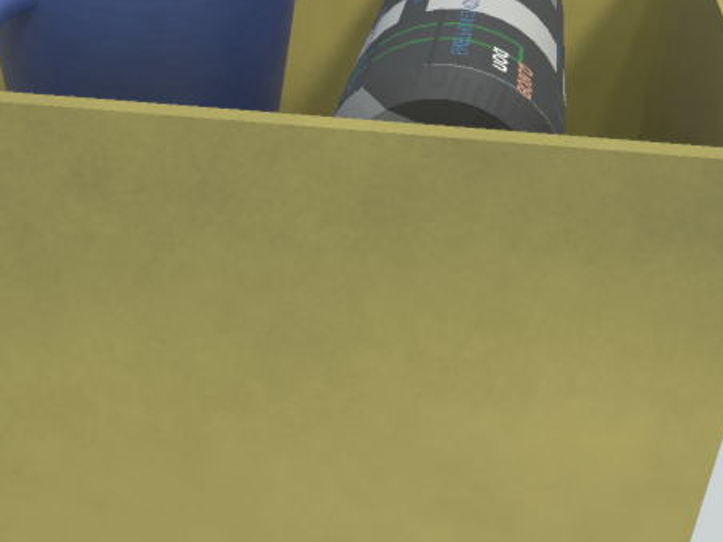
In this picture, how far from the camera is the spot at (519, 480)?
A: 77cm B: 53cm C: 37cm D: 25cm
D
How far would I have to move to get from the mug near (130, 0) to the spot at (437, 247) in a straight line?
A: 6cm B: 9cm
B
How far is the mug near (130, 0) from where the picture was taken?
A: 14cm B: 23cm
B
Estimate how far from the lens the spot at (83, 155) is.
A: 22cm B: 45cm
A
